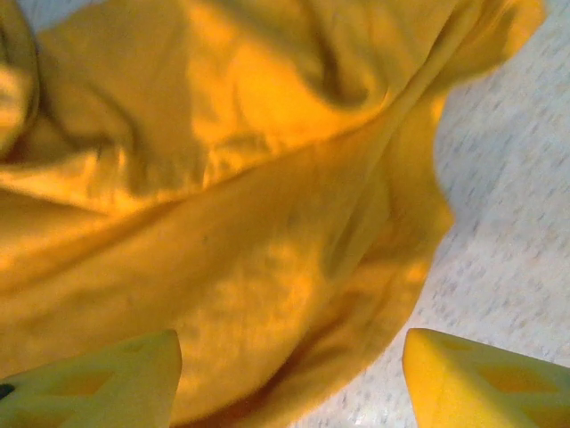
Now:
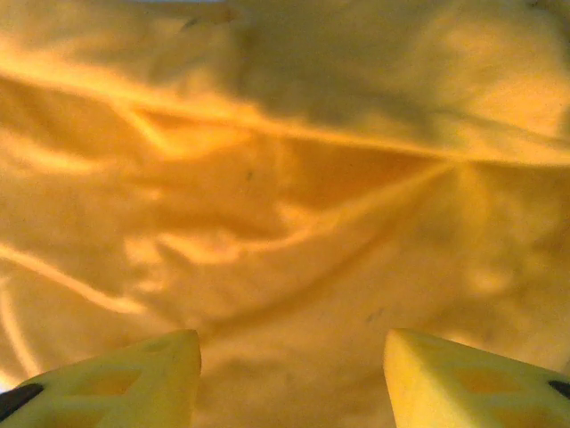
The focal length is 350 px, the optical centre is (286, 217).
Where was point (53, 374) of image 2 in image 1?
on the gripper
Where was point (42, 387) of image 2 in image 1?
on the gripper
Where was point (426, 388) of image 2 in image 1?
on the gripper
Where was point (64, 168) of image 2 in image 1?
out of view
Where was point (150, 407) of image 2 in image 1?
on the gripper
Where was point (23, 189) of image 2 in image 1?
out of view
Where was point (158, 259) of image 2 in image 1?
out of view
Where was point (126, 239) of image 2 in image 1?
out of view
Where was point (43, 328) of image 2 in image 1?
out of view
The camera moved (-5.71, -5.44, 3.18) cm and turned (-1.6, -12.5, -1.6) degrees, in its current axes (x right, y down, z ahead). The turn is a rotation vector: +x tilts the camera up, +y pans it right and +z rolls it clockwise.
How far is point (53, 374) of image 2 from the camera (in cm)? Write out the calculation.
In image 1: it moves with the camera, so can't triangulate
Estimated depth ≈ 6.8 cm
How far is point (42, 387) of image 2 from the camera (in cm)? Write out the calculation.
In image 1: it moves with the camera, so can't triangulate
Estimated depth ≈ 6.3 cm
